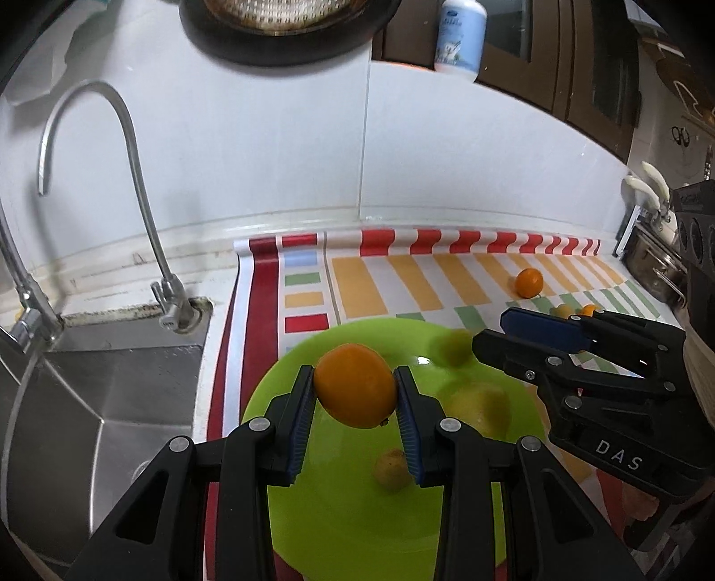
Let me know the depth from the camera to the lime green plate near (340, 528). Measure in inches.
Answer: roughly 4.9 inches
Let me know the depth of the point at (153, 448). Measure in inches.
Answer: roughly 6.4 inches
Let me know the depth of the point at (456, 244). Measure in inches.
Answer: roughly 14.7 inches
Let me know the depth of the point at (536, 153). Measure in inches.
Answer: roughly 12.1 inches
